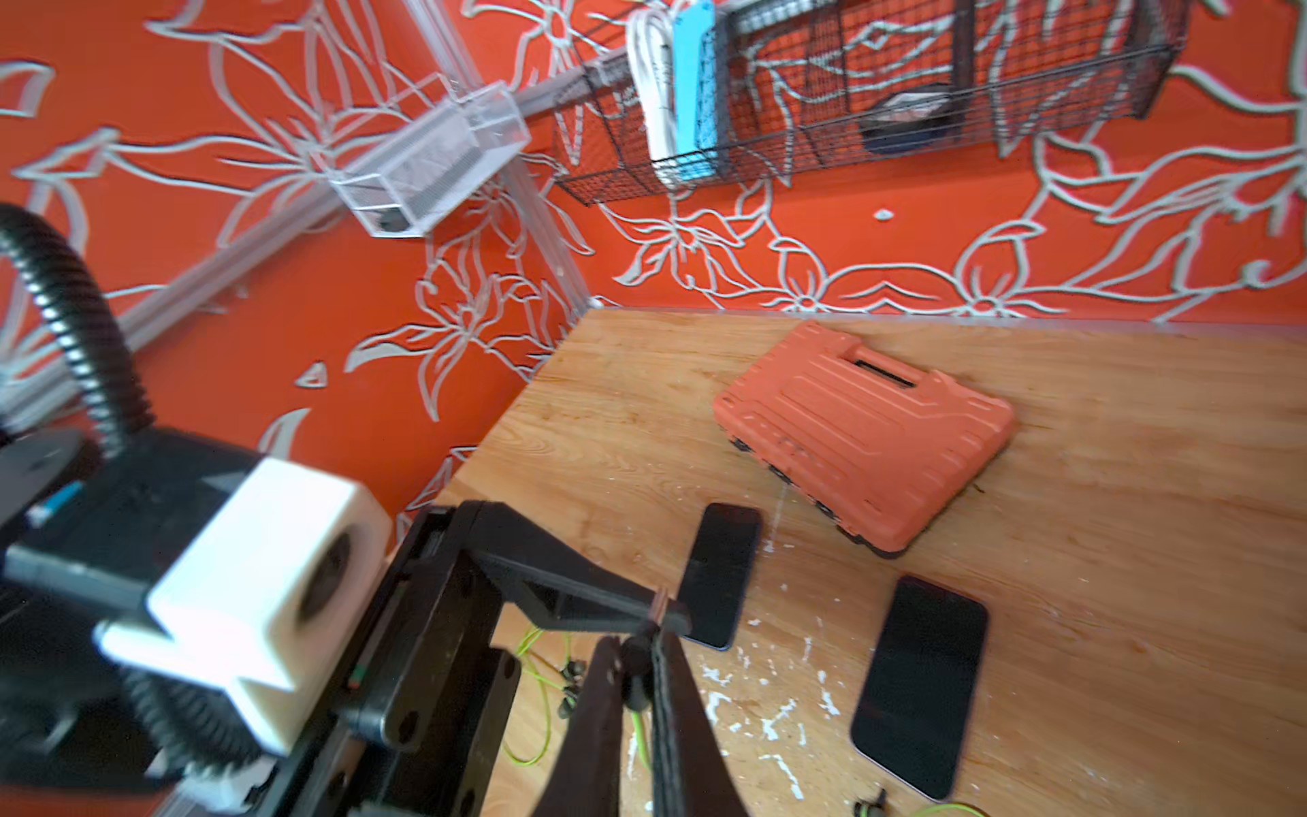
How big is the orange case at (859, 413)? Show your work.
Physical size ≈ 26.0 cm
Opposite edges: (775, 346), (959, 493)
Apparent size = √((959 - 775)² + (493 - 346)²) = 236 px
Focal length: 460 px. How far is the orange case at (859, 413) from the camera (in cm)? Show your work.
Depth = focal length · physical size / apparent size = 460 · 26.0 / 236 = 50.7 cm
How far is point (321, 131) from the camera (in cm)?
62.9
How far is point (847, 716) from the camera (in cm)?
37.9
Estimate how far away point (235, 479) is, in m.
0.102
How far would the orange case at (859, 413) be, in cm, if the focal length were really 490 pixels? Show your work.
Depth = focal length · physical size / apparent size = 490 · 26.0 / 236 = 54.0 cm
